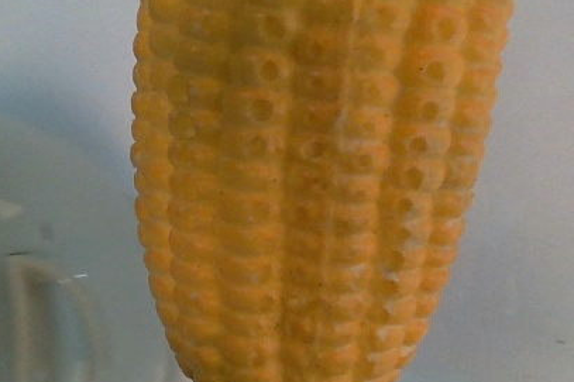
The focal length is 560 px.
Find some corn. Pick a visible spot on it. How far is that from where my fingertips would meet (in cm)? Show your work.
Where the fingertips would meet: at (280, 366), depth ~ 10.0 cm
Corn: at (322, 37), depth ~ 6.1 cm
Forward = object depth - fingertip depth = 6.1 - 10.0 = -3.9 cm
Right of the fingertips ~ 0.2 cm
Down from the fingertips ~ -4.5 cm
Total distance = sqrt(forward**2 + right**2 + down**2) = sqrt((-3.9)**2 + 0.2**2 + (-4.5)**2) = 6.0 cm
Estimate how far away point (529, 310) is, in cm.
23.0
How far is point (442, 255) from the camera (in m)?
0.071
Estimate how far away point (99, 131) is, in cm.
33.6
